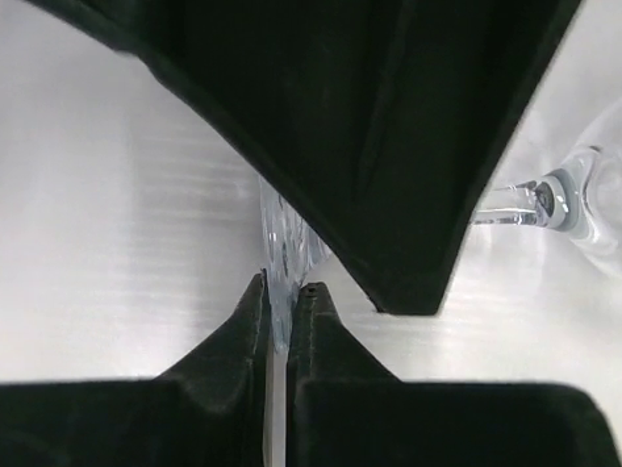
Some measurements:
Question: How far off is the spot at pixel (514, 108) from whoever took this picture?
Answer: approx. 8.5 cm

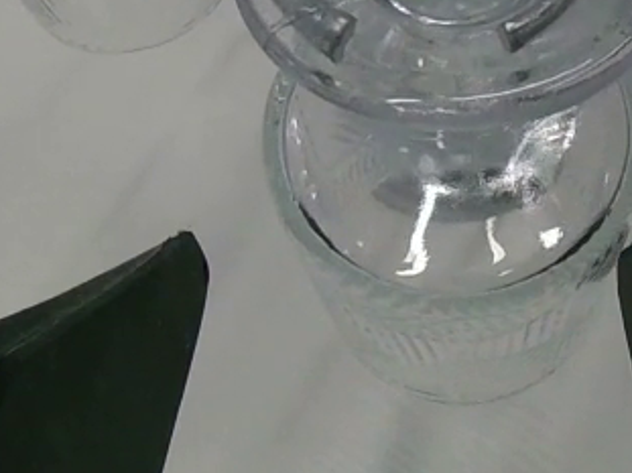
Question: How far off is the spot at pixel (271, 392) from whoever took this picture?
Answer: approx. 34.4 cm

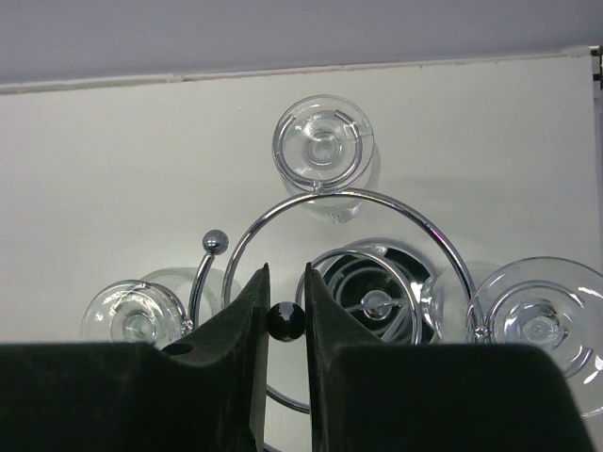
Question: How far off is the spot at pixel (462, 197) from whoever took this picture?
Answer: approx. 41.1 cm

